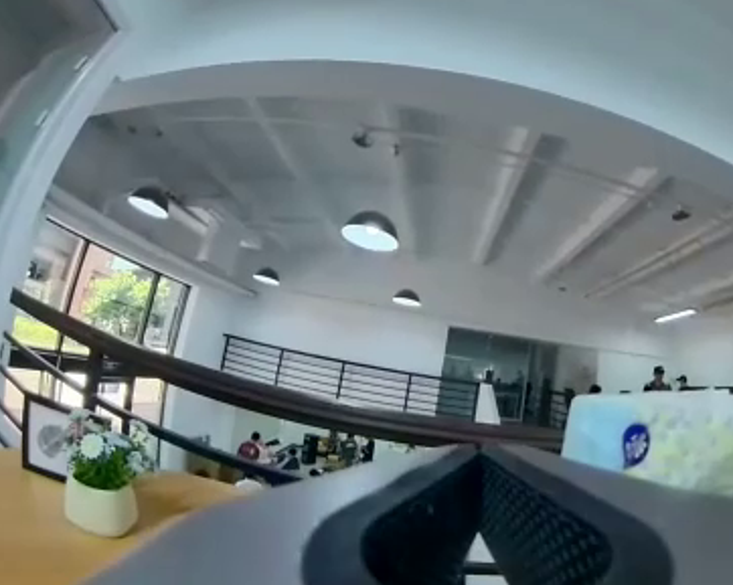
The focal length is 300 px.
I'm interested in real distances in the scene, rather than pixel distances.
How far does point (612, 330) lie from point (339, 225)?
590.4 centimetres

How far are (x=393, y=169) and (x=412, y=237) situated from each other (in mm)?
1895

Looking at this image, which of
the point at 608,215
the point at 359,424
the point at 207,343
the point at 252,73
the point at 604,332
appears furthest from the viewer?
the point at 207,343

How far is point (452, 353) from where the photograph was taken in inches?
226.07

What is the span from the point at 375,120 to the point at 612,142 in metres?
2.647

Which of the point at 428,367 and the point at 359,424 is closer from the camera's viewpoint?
the point at 359,424

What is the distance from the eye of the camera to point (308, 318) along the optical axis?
639.5 cm

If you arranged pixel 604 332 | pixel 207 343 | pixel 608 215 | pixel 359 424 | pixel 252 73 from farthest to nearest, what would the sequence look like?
pixel 207 343
pixel 604 332
pixel 608 215
pixel 252 73
pixel 359 424

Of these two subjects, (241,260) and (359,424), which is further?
(241,260)

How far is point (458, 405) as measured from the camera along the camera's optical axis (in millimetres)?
5571

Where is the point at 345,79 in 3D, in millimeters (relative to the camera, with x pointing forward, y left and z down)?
(1076, 126, -801)

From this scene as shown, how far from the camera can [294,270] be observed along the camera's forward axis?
6573 mm

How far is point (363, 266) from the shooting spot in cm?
629.0

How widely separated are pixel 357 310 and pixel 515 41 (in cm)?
551.6

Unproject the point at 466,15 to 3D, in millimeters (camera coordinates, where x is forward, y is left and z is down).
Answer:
(1003, -325, -1194)

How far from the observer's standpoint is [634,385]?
459.0cm

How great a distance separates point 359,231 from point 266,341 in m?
4.674

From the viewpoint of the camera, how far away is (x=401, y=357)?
232.31 inches

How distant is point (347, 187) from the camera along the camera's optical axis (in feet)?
14.483

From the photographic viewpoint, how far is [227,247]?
4558 millimetres

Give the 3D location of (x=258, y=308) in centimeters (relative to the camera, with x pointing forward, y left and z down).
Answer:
(663.0, 226.1, 32.6)

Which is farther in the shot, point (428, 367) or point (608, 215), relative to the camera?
point (428, 367)

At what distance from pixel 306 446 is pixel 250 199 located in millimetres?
5121
